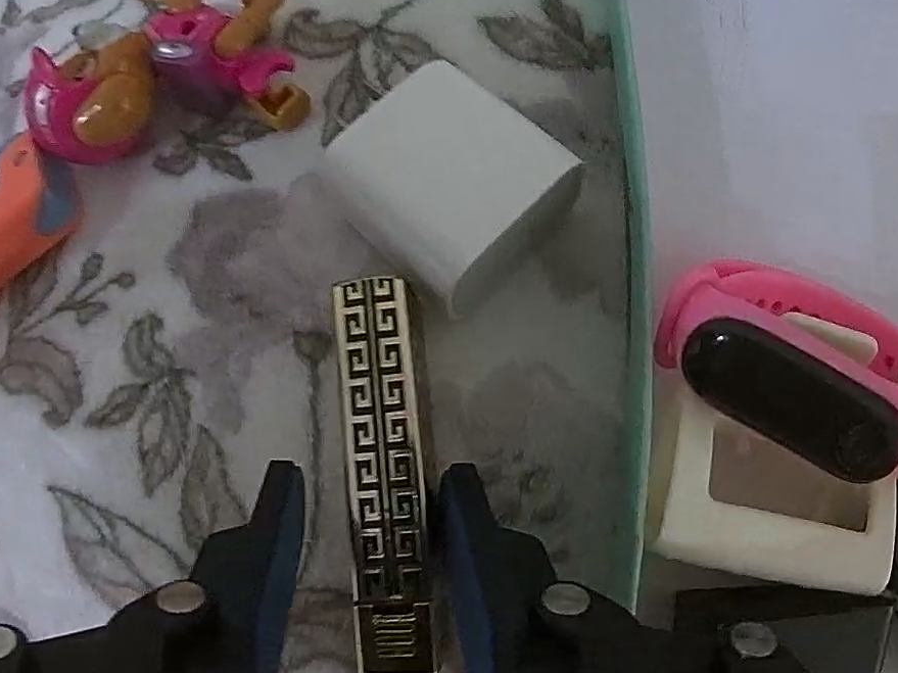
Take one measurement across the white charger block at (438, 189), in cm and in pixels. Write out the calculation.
Actual size ~ 4.2 cm
Edges: (378, 249), (516, 112)
Size in pixels = sqrt((516 - 378)**2 + (249 - 112)**2) = 194 px
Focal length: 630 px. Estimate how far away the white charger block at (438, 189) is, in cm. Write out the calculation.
Depth = focal length * actual size / size in pixels = 630 * 4.2 / 194 = 13.6 cm
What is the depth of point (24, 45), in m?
0.204
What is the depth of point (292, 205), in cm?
16.0
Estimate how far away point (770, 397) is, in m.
0.086
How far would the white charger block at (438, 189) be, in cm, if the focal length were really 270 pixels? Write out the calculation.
Depth = focal length * actual size / size in pixels = 270 * 4.2 / 194 = 5.8 cm
